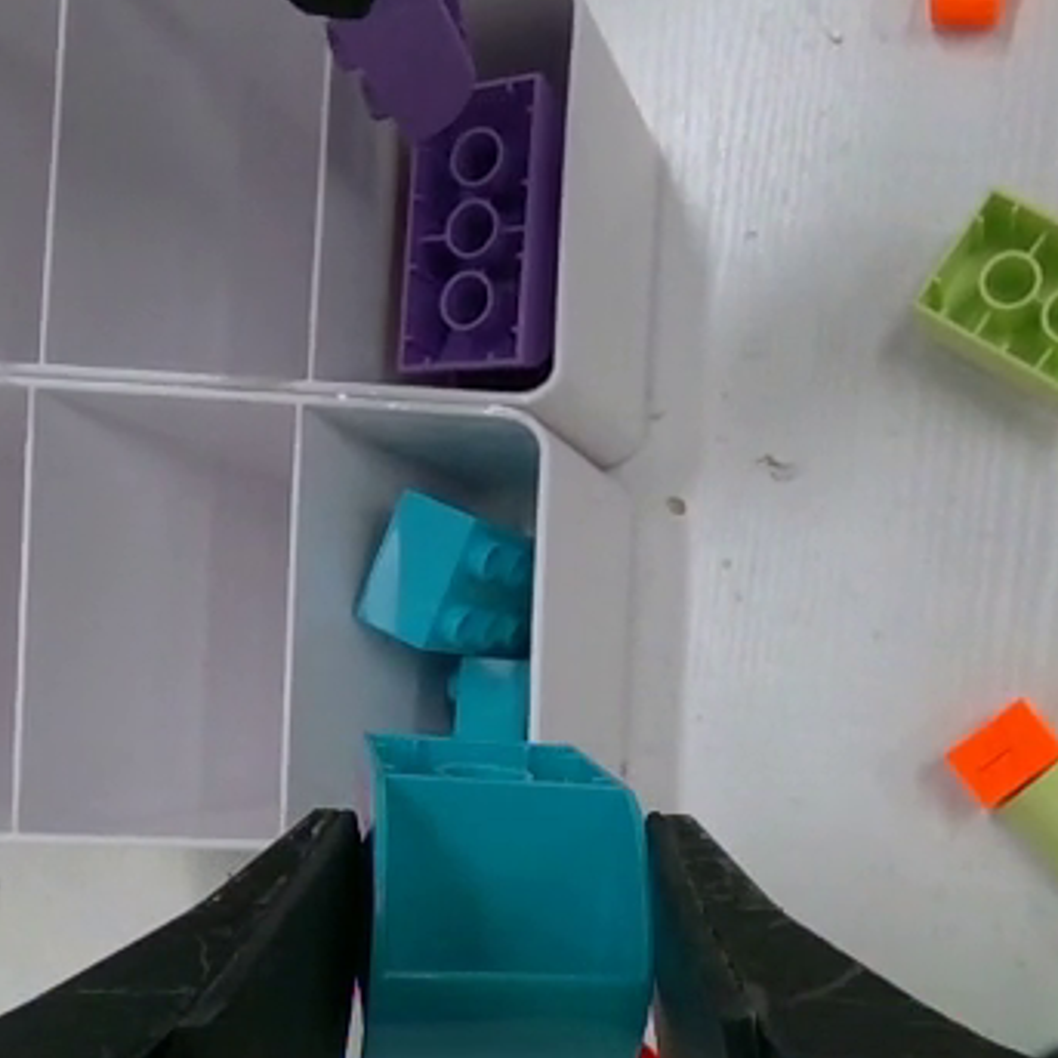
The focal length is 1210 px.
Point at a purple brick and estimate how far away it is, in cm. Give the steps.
Pixel: (479, 297)
Edge pixels: (475, 371), (488, 82)
Size in the image = sqrt((488 - 475)^2 + (371 - 82)^2) = 289 px
True size ≈ 6.4 cm
Distance from the camera = focal length * true size / size in the image = 1210 * 6.4 / 289 = 26.8 cm
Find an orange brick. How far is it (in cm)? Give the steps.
Pixel: (1013, 751)
Edge pixels: (967, 783), (1044, 726)
Size in the image = sqrt((1044 - 967)^2 + (783 - 726)^2) = 96 px
True size ≈ 2.1 cm
Distance from the camera = focal length * true size / size in the image = 1210 * 2.1 / 96 = 26.5 cm
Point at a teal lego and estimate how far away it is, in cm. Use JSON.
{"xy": [513, 908], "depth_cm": 13.4}
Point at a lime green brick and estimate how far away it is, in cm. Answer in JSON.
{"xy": [1047, 306], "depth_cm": 26.8}
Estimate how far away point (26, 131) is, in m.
0.29
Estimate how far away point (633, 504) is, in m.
0.32
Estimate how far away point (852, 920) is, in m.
0.30
